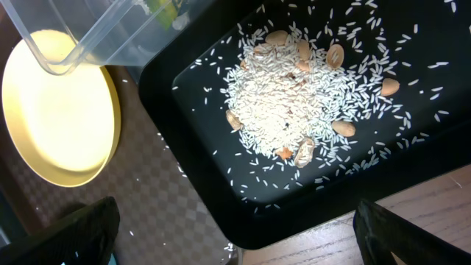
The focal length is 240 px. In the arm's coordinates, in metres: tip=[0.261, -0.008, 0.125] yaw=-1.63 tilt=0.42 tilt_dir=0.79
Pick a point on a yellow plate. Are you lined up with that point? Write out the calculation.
Yellow plate: pixel (61, 107)
Spot straight below the gripper: (280, 148)
Offset right in the image: about -0.277 m
Offset up in the image: about 0.031 m
Image right, in the arm's axes = (cos(yaw), sin(yaw)) = (cos(-1.63), sin(-1.63)) = (-0.059, -0.998)
Image up, in the arm's axes = (-sin(yaw), cos(yaw)) = (0.998, -0.059)
Move = offset right * image right + offset up * image up = -0.277 * (-0.059, -0.998) + 0.031 * (0.998, -0.059) = (0.047, 0.275) m
New position = tip + move = (0.261, -0.008) + (0.047, 0.275) = (0.308, 0.267) m
Length of the move = sqrt(0.047^2 + 0.275^2) = 0.279 m
Lined up (within 0.02 m)? 0.279 >= 0.02, so no
